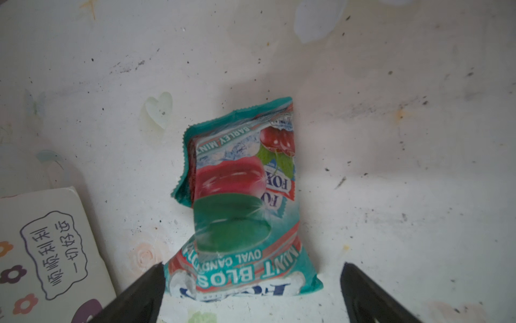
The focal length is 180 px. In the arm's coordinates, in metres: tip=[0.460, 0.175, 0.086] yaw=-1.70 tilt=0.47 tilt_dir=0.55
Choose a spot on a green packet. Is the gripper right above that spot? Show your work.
Green packet: at (244, 256)
Where the gripper would land: (255, 265)
Gap right in the image ≈ -0.006 m
Gap up in the image ≈ 0.005 m
Image right, in the arm's axes = (cos(yaw), sin(yaw)) = (cos(-1.70), sin(-1.70)) = (-0.129, -0.992)
Image up, in the arm's axes = (-sin(yaw), cos(yaw)) = (0.992, -0.129)
Move = gap right × image right + gap up × image up = -0.006 × (-0.129, -0.992) + 0.005 × (0.992, -0.129) = (0.006, 0.005) m
New position = tip + move = (0.460, 0.175) + (0.006, 0.005) = (0.466, 0.180) m
Length of the move = √(0.006² + 0.005²) = 0.008 m
Lined up (within 0.02 m)? 0.008 < 0.02, so yes
